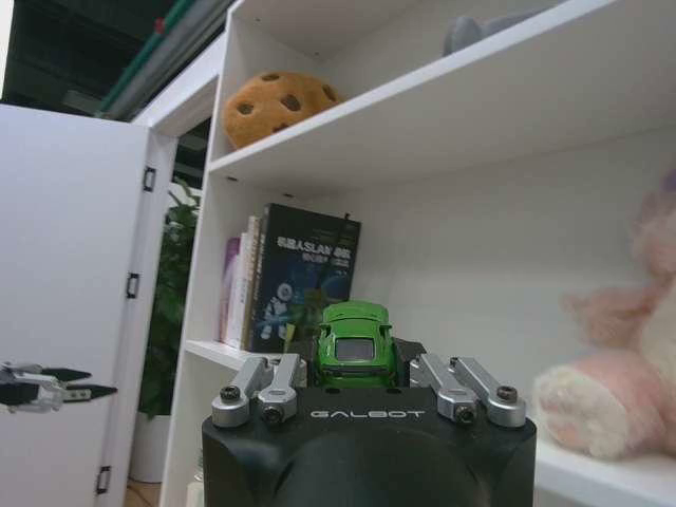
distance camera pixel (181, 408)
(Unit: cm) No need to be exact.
79 centimeters
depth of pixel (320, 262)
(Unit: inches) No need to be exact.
30 inches
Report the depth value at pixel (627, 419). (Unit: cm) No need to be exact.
27 centimeters
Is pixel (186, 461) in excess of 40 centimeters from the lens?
yes
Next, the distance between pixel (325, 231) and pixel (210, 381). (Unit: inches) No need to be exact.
15 inches
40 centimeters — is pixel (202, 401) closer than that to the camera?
no
